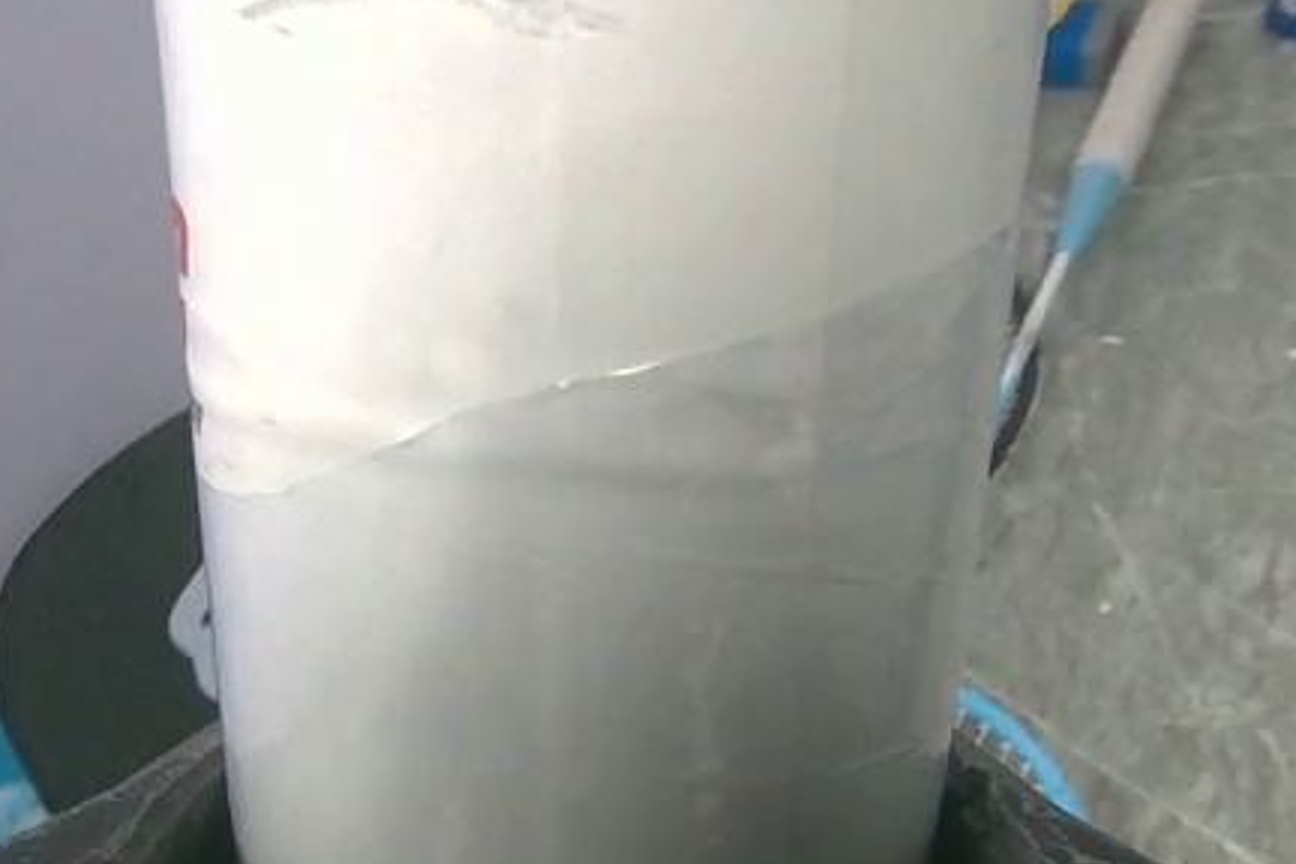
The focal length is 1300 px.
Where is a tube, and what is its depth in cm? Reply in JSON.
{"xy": [601, 88], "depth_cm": 7.3}
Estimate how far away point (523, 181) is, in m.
0.07
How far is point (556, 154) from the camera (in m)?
0.07
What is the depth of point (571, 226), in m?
0.07
